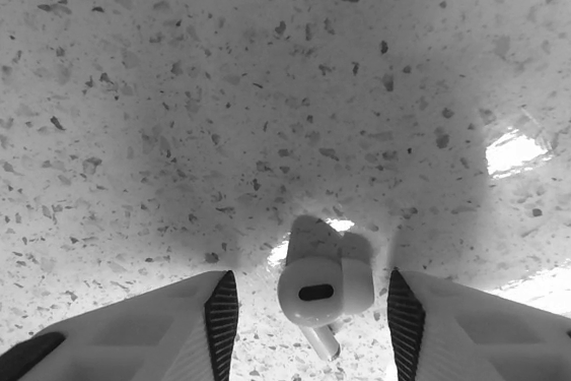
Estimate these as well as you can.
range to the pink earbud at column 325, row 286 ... 0.085 metres
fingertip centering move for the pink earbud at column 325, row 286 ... Right: 0.003 metres; up: 0.007 metres
